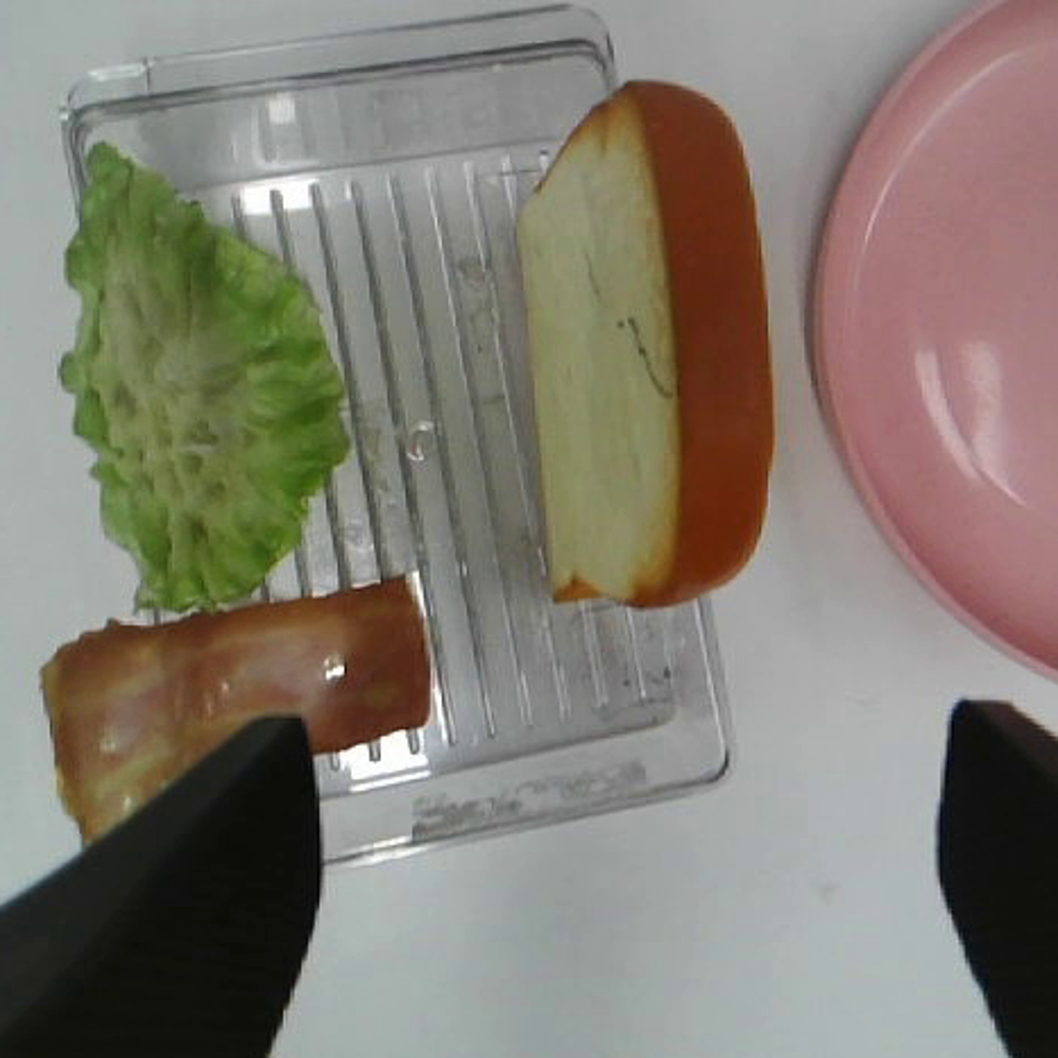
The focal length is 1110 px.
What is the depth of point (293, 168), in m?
0.316
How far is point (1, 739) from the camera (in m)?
0.304
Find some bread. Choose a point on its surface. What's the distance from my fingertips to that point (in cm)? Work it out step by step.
Where the fingertips would meet: pixel (622, 788), depth ≈ 12.1 cm
Bread: pixel (642, 343), depth ≈ 20.5 cm
Ahead = object depth − fingertip depth = 20.5 − 12.1 = 8.4 cm
Right of the fingertips ≈ 0.4 cm
Down from the fingertips ≈ -5.9 cm
Distance = √(ahead² + right² + down²) = √(8.4² + 0.4² + (-5.9)²) = 10.3 cm
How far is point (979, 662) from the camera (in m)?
0.335
